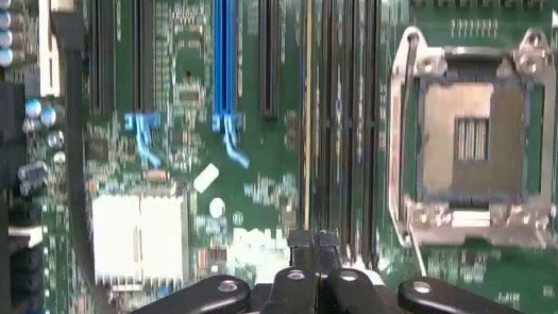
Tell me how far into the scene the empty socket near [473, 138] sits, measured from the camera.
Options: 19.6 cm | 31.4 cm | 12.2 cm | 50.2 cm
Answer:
19.6 cm
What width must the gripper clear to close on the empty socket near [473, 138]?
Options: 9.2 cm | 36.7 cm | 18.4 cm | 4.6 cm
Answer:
4.6 cm
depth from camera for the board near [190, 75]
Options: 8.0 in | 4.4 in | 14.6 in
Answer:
8.0 in
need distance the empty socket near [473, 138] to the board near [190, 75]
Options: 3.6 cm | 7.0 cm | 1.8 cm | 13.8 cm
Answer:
13.8 cm
